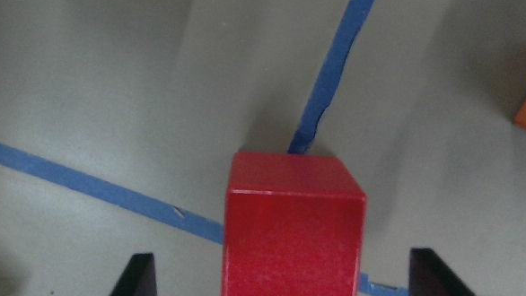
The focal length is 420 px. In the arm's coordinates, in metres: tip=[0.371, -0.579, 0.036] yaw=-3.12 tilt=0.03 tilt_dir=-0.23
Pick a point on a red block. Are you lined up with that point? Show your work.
Red block: pixel (295, 210)
Spot straight below the gripper: (279, 259)
Gap right in the picture ~ 0.005 m
Gap up in the picture ~ 0.023 m
Picture right, in the arm's axes = (cos(yaw), sin(yaw)) = (cos(-3.12), sin(-3.12)) = (-1.000, -0.022)
Picture up, in the arm's axes = (-sin(yaw), cos(yaw)) = (0.022, -1.000)
Move = gap right * picture right + gap up * picture up = 0.005 * (-1.000, -0.022) + 0.023 * (0.022, -1.000) = (-0.004, -0.023) m
Target = tip + move = (0.371, -0.579) + (-0.004, -0.023) = (0.367, -0.602) m
Distance to move = sqrt((-0.004)**2 + (-0.023)**2) = 0.023 m
Lined up (within 0.02 m)? 0.023 >= 0.02, so no
